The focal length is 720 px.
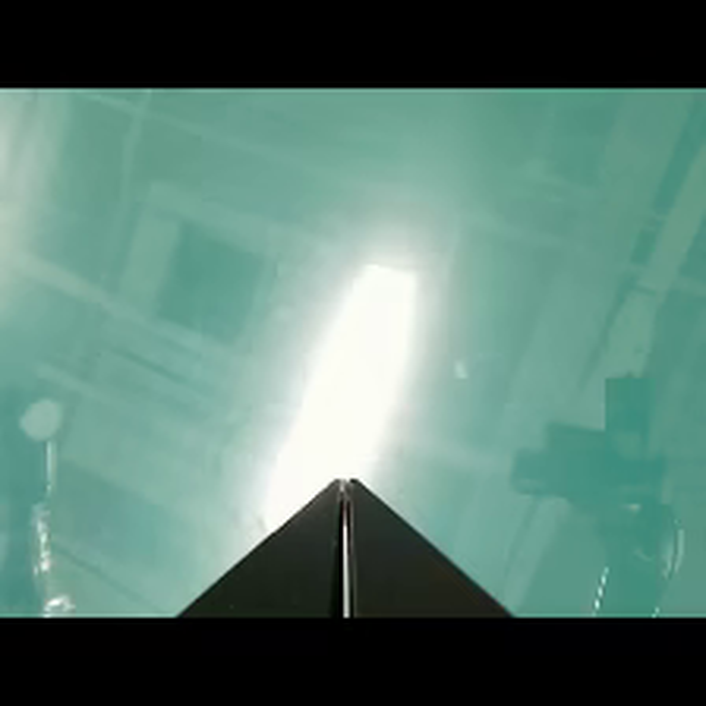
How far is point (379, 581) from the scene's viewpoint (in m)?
0.116

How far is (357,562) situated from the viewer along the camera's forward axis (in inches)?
5.08

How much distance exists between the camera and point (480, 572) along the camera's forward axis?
14.06 inches

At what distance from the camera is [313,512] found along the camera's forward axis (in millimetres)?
146

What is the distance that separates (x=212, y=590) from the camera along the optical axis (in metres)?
0.112

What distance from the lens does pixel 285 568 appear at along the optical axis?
0.392ft

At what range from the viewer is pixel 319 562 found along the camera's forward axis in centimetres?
12.4

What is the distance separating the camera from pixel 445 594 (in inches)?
4.30
